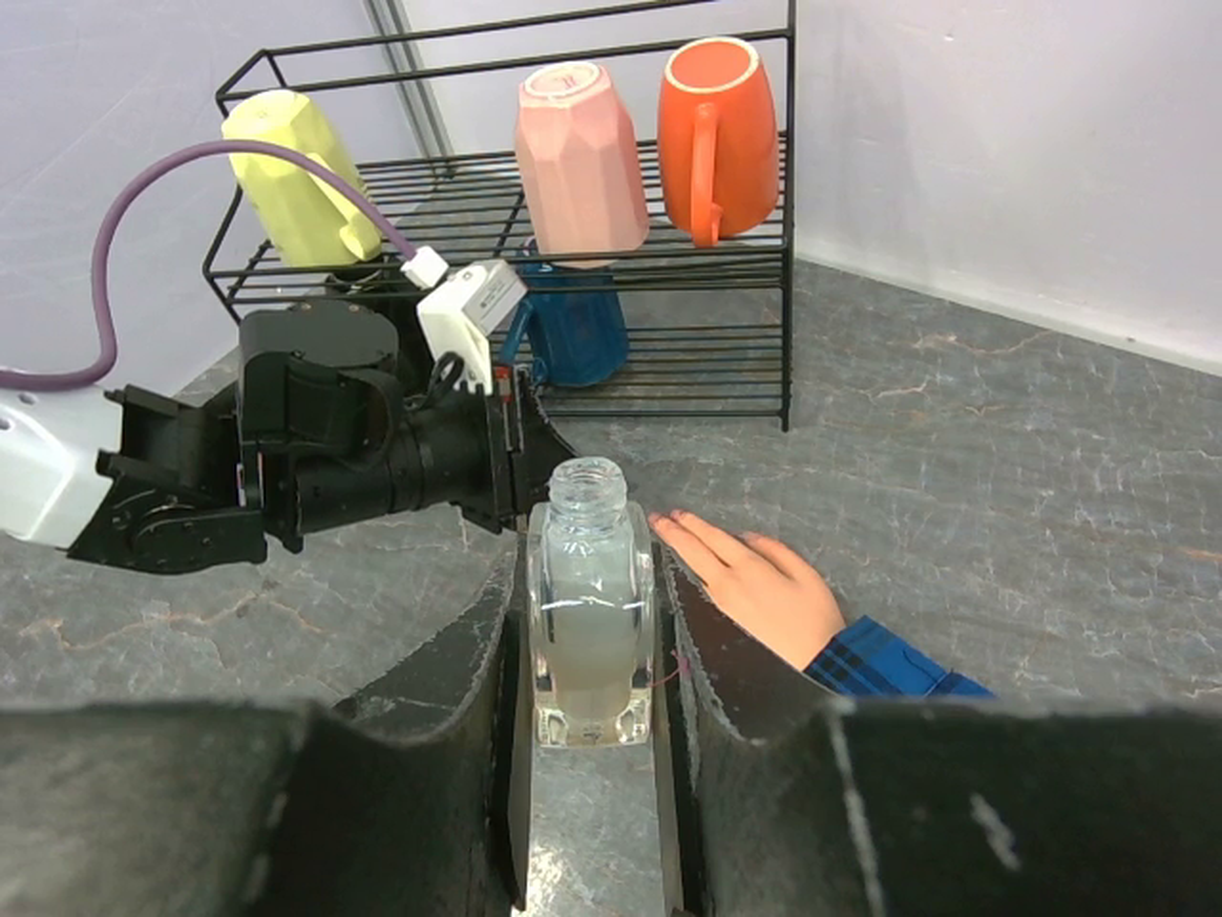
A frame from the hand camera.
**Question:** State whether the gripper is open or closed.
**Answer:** Closed around a glass bottle

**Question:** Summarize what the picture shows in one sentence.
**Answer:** A gripper holds an open glass bottle near another robot arm, in front of a wire rack of colourful mugs.

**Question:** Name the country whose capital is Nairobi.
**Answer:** Nairobi is the capital of Kenya.

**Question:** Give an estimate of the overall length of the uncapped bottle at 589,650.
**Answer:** 5.1 cm

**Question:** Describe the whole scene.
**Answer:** A dark gripper holds a small clear glass bottle above a grey, marble-patterned surface, with a black robot arm reaching in from the left. Behind them, a black wire rack holds yellow, pink and orange mugs on its upper shelf and a blue one lower down. A flesh-coloured hand shape with a blue plaid sleeve lies to the right of the bottle.

